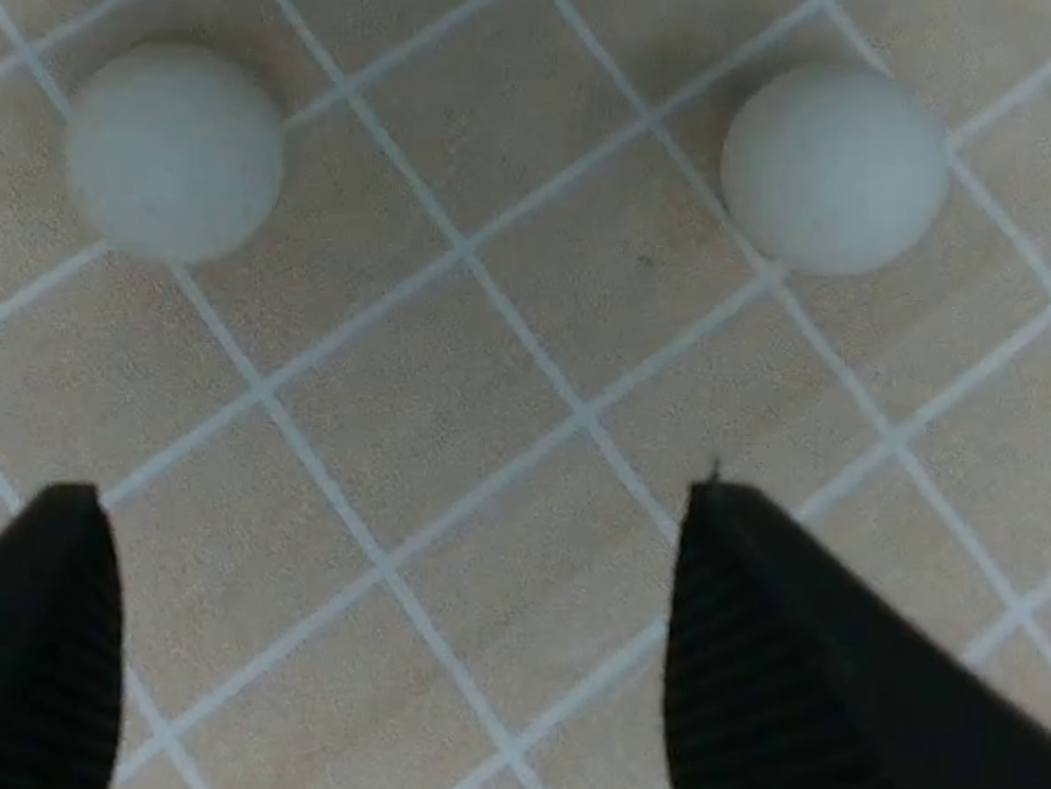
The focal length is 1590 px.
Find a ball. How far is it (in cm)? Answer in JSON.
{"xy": [833, 156], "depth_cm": 28.7}
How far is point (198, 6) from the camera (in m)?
0.316
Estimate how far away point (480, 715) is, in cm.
28.8
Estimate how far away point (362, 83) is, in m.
0.316
